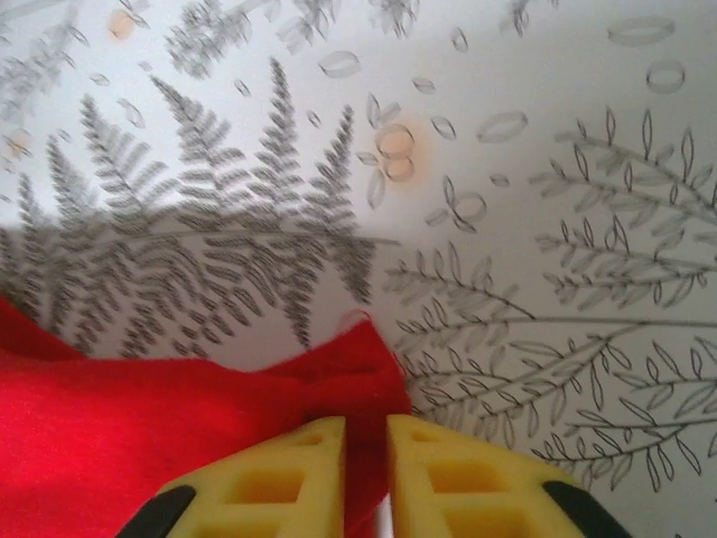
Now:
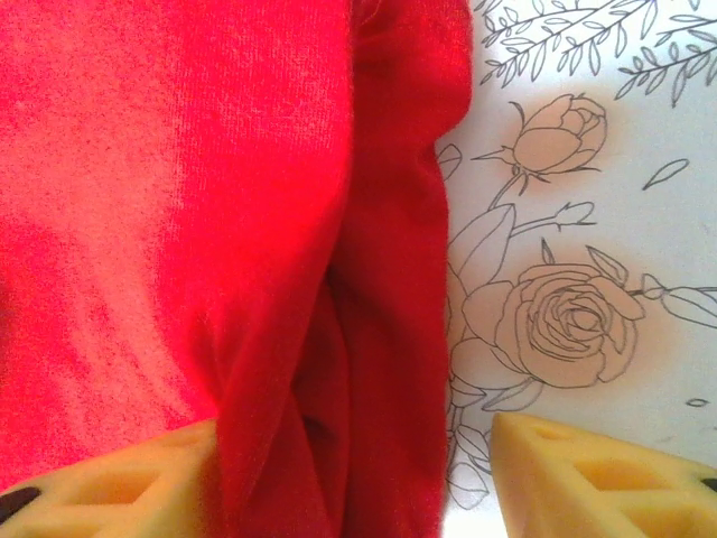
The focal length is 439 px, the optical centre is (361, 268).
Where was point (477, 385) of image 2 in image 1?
out of view
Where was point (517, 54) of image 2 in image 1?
[435, 406]
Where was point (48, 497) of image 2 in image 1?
on the gripper
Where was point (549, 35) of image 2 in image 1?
[466, 395]
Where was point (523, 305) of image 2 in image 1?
out of view
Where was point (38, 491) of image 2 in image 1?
on the gripper
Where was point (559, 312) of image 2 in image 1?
out of view
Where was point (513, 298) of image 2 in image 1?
out of view
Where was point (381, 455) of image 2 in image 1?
out of view
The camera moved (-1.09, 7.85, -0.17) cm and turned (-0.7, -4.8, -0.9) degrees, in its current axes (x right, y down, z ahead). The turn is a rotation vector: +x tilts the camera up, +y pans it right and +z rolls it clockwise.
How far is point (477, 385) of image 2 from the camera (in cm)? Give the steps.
In image 1: out of view, so can't triangulate
Depth by eye ≈ 9.7 cm
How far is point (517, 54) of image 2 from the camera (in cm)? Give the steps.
In image 1: (435, 406)
Lens distortion: small
Without the rotation = (435, 406) rotated by (0.7, 4.8, 0.9) degrees = (471, 404)
Shift in y = 404 - 54 = 350 px
Pixels from centre = 404 - 268 = 136 px
Depth = (focal length · move down - pixels from centre · move ahead) / shift = (439 · 7.85 - 136 · (-0.17)) / 350 = (3446.15 - (-23.12)) / 350 = 3469.27 / 350 = 9.9 cm
